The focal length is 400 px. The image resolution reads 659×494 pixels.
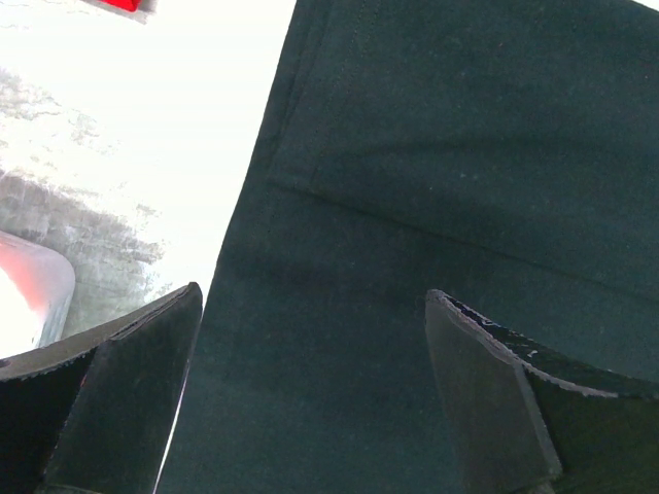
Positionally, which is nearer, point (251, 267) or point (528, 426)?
point (528, 426)

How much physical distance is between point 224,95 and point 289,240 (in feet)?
0.28

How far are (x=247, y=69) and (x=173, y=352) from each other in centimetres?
15.2

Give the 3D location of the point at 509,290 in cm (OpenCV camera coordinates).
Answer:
(10.7, 2.4, 23.7)

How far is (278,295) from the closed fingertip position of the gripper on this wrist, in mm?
87

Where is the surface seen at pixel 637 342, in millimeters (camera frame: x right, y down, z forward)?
(192, 57, 247)

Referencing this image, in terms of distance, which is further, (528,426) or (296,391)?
(296,391)

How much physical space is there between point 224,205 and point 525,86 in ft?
0.57

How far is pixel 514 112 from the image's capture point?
8.46 inches

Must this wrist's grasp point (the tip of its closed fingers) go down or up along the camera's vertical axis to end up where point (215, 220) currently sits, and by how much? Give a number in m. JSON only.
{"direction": "up", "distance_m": 0.034}

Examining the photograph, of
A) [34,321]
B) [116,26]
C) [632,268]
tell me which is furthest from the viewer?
[632,268]

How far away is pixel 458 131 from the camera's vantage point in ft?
0.71

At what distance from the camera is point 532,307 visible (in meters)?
0.24

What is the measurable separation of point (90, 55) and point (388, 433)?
10.77 inches

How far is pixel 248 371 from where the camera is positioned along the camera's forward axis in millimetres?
242

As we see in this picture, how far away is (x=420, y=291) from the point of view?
0.773 ft

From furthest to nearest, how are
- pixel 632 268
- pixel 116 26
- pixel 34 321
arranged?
pixel 632 268 → pixel 116 26 → pixel 34 321

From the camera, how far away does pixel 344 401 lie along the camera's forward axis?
0.25 meters

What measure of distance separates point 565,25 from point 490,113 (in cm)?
5.8

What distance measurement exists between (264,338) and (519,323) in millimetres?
153

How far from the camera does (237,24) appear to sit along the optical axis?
20.3 cm

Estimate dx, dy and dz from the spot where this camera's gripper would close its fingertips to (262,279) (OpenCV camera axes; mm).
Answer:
(-32, -1, 81)

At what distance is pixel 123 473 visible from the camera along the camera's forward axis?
0.307ft

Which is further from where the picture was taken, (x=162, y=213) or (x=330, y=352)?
(x=330, y=352)

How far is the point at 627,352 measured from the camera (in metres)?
0.25

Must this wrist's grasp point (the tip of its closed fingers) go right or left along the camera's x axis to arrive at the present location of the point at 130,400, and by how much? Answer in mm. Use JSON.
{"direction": "left", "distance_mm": 42}

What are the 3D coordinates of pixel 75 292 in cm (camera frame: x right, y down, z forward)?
(-14.4, 2.5, 22.9)
